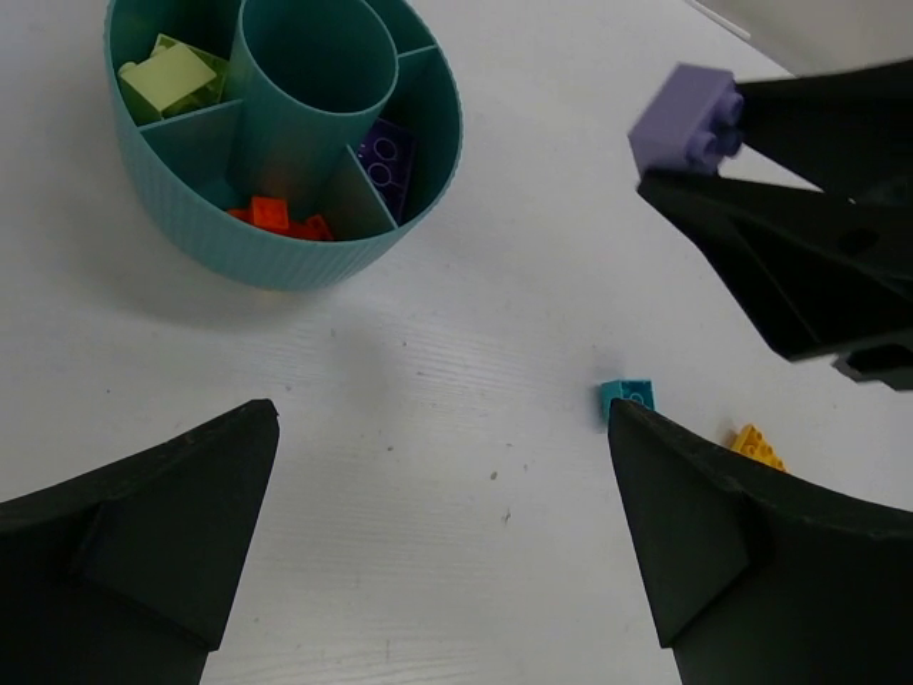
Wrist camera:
Ignoring the half of the frame that the part of the round teal dish at (311, 74) is in, which half remains to look at, right or left? -> Right
If the photo were rotated a quarter turn counterclockwise, would the dark purple lego at (686, 132) end up nearer the bottom or top? -> Top
Turned upside down, would this picture show the dark purple lego at (686, 132) on the gripper's right? -> No
